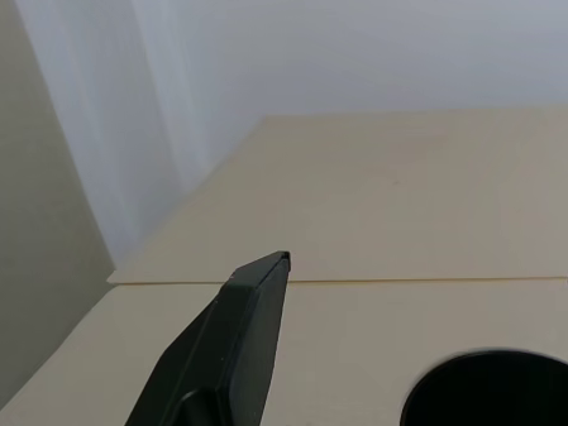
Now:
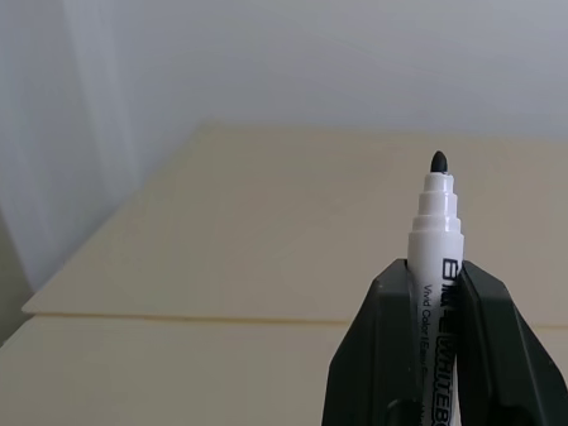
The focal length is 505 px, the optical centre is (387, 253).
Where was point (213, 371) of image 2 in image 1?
[280, 327]
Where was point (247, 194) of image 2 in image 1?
[309, 172]
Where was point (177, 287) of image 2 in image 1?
[245, 256]
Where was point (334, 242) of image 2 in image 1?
[396, 208]
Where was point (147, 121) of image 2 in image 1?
[214, 116]
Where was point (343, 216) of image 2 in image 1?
[404, 185]
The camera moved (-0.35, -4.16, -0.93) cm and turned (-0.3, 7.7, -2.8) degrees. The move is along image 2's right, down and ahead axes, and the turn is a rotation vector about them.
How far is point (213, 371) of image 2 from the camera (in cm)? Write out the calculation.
Same point in image 1: (280, 327)
Lens distortion: small
Corrected for the turn = (280, 327) rotated by (0.3, -7.7, 2.8) degrees = (203, 320)
Disparity in y = 320 - 371 = -51 px
Pixels from centre = 320 - 253 = 67 px
Depth = (focal length * move down - pixels from centre * move ahead) / disparity = (505 * (-4.16) - 67 * (-0.93)) / (-51) = (-2100.8 - (-62.31)) / (-51) = -2038.49 / (-51) = 40.0 cm
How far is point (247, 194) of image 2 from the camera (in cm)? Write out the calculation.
Same point in image 1: (309, 172)
Lens distortion: small
Corrected for the turn = (309, 172) rotated by (0.3, -7.7, 2.8) degrees = (242, 161)
Disparity in y = 161 - 194 = -33 px
Pixels from centre = 161 - 253 = -92 px
Depth = (focal length * move down - pixels from centre * move ahead) / disparity = (505 * (-4.16) - (-92) * (-0.93)) / (-33) = (-2100.8 - 85.56) / (-33) = -2186.36 / (-33) = 66.3 cm
